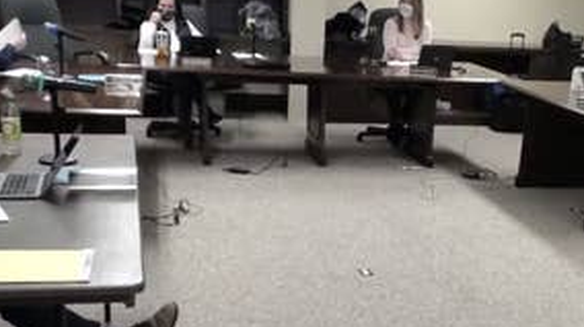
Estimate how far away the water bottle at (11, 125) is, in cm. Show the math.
Opposite edges: (8, 86), (13, 156)
Real size parallel to the image plane ≈ 23.9 cm
Size in pixels = √((13 - 8)² + (156 - 86)²) = 70 px
Focal length ≈ 880 px
Distance from the camera = focal length × real size / size in pixels = 880 × 23.9 / 70 = 300.5 cm
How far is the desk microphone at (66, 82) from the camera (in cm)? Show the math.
Opposite edges: (21, 81), (101, 86)
Real size parallel to the image plane ≈ 25.3 cm
Size in pixels = √((101 - 21)² + (86 - 81)²) = 80 px
Distance from the camera = focal length × real size / size in pixels = 880 × 25.3 / 80 = 278.3 cm
